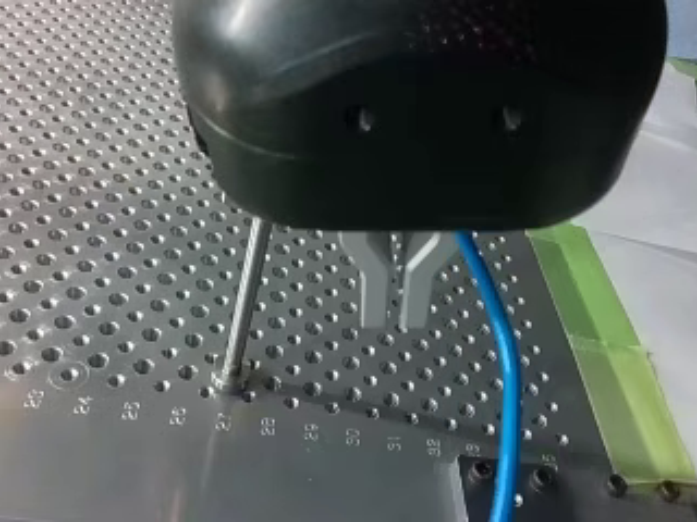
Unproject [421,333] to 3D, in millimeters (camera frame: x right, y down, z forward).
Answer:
(41, 41, 367)

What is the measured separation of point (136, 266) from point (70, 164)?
9.7 centimetres

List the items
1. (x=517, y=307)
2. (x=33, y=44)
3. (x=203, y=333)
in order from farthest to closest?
(x=33, y=44), (x=517, y=307), (x=203, y=333)

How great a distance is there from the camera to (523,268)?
1.437 ft

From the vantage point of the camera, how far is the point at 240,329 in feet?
0.943

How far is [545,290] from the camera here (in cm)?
42.6

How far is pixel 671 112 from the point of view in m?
0.780

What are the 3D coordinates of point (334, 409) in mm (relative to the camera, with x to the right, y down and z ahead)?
(-7, 72, 316)

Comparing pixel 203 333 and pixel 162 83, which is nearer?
pixel 203 333

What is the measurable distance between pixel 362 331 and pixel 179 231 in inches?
4.82

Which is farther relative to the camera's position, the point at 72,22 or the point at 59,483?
the point at 72,22

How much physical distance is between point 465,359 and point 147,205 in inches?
8.14

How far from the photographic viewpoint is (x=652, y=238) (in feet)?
1.687

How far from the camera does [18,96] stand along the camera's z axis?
0.442 metres

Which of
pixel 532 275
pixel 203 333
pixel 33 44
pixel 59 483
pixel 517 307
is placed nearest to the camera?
pixel 59 483

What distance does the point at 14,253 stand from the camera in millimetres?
338

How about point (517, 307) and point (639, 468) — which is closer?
point (639, 468)

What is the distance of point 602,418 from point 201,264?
23.3cm

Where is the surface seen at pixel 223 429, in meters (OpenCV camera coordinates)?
(-0.056, 0.075, 0.292)

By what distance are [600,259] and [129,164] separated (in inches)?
12.82

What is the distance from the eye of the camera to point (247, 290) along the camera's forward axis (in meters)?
0.273

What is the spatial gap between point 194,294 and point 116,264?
0.147ft

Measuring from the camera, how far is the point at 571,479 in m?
0.319
